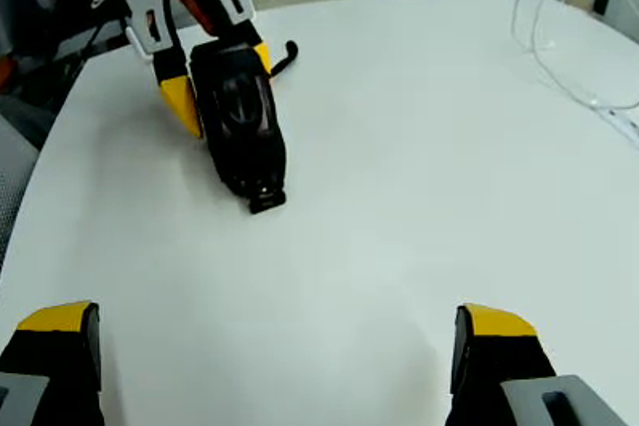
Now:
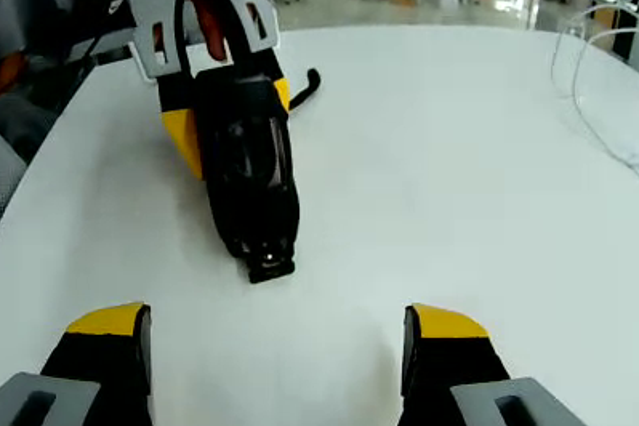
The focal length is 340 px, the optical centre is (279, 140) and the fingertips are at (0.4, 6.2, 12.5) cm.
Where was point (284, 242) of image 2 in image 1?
[275, 177]
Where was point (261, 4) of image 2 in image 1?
out of view
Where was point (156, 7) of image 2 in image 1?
out of view
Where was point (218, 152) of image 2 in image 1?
[216, 107]
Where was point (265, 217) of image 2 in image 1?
[257, 160]
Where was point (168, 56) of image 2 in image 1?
[161, 35]
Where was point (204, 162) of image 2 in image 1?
[202, 120]
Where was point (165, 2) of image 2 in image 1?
out of view
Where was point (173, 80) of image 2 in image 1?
[166, 55]
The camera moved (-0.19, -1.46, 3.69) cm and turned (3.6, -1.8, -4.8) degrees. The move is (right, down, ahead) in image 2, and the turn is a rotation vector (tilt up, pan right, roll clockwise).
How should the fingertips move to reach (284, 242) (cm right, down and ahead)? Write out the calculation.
Match in image 1: (275, 177)
Lens distortion: too large to triangulate
Estimated depth ≈ 16.8 cm
Right of the camera ≈ 0.3 cm
Down from the camera ≈ 5.2 cm
From the fingertips = (right, down, depth) − fingertips = (0.3, 5.2, 16.8) − (0.4, 6.2, 12.5) = (-0.1, -1.0, 4.3) cm
Between the fingers? no
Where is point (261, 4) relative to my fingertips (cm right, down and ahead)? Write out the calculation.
Match in image 1: out of view, so can't triangulate
Estimated depth ≈ 21.8 cm
Right of the camera ≈ -1.2 cm
Down from the camera ≈ -9.3 cm
From the fingertips = (right, down, depth) − fingertips = (-1.2, -9.3, 21.8) − (0.4, 6.2, 12.5) = (-1.6, -15.5, 9.3) cm
Between the fingers? no
